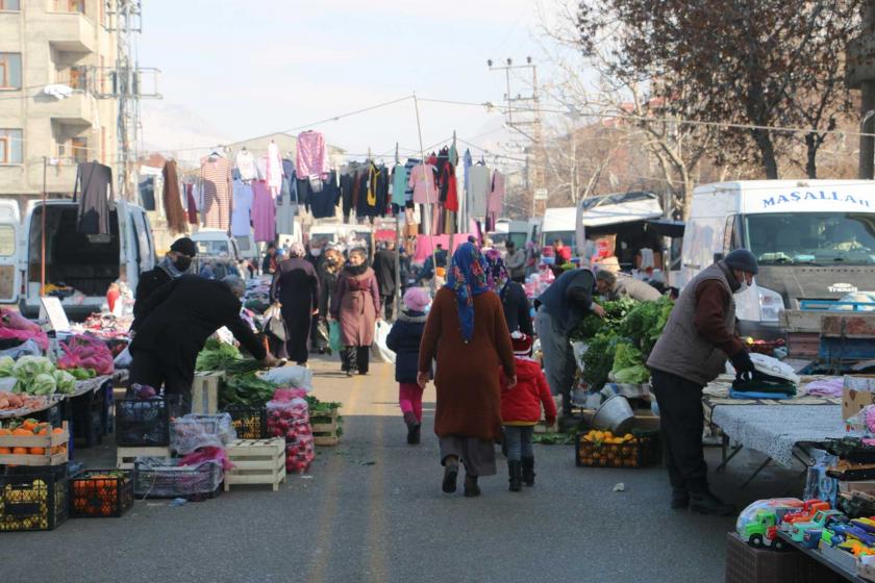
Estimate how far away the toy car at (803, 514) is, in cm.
643.8
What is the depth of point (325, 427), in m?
12.875
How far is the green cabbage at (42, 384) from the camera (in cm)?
1108.6
